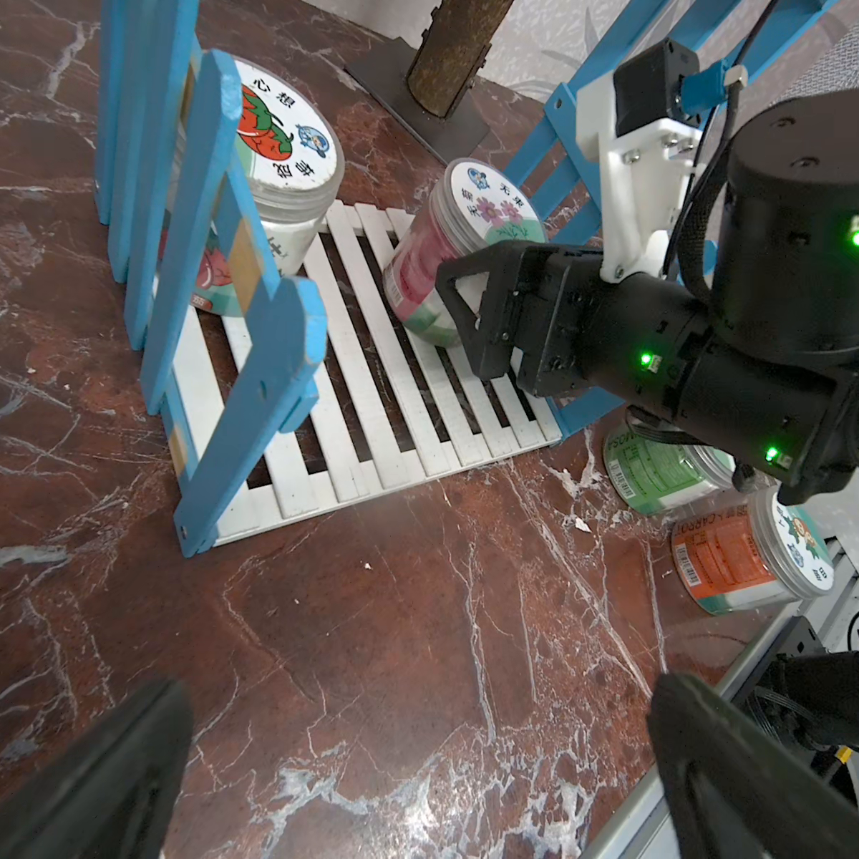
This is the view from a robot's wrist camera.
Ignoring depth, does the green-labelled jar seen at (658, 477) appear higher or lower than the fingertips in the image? Higher
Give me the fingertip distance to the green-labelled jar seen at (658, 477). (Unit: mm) Around 362 mm
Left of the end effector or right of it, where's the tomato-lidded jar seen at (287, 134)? Left
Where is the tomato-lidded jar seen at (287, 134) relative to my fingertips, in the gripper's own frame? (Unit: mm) Left 62 mm, up 101 mm and forward 200 mm
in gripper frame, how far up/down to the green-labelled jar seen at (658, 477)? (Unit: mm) Down 127 mm
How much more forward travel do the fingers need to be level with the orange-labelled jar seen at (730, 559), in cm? Around 24.0 cm
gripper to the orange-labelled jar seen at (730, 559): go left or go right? Right
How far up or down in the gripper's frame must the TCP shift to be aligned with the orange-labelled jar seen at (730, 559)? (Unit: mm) Down 177 mm
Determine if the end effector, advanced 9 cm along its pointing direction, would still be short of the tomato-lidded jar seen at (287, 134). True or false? True
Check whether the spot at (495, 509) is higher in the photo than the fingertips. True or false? True
